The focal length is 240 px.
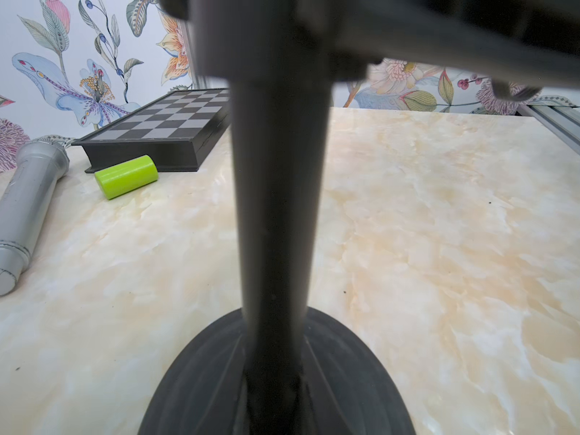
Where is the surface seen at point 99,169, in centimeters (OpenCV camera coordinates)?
(-25.6, -6.1, 30.9)

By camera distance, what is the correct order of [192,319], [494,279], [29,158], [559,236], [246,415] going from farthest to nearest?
1. [29,158]
2. [559,236]
3. [494,279]
4. [192,319]
5. [246,415]

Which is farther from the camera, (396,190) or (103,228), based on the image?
(396,190)

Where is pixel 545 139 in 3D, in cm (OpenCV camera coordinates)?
(34.6, -10.0, 35.4)

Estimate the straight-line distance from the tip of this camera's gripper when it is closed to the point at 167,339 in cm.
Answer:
8.3

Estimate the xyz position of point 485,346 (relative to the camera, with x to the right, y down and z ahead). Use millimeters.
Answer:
(105, 65, 140)

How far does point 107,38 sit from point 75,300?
53.0 centimetres

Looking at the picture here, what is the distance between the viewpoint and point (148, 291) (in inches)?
6.62

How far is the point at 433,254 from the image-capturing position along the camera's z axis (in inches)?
7.58

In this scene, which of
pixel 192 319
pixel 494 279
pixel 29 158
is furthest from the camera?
pixel 29 158

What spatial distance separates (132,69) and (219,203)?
47.8 cm

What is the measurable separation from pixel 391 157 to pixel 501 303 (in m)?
0.204

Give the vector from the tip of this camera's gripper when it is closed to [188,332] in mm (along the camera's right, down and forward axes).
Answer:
(-55, 17, 49)

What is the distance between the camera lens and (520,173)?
0.284 meters

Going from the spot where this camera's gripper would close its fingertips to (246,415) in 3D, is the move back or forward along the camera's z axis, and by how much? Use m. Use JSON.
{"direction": "back", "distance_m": 0.026}

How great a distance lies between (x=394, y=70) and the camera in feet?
1.707

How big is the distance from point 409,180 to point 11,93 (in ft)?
1.907

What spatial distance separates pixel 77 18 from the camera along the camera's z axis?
40.0 cm

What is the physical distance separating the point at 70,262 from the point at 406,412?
0.247m

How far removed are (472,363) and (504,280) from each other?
0.234 ft

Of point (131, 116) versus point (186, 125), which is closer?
point (186, 125)

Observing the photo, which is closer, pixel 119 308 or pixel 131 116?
pixel 119 308

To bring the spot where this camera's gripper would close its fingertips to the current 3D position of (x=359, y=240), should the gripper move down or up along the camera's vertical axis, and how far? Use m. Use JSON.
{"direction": "up", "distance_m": 0.031}

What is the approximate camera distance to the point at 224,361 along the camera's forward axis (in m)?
0.115

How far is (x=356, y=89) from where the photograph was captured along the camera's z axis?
0.563 metres

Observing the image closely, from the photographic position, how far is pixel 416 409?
0.386ft

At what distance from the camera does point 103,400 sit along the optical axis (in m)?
0.118
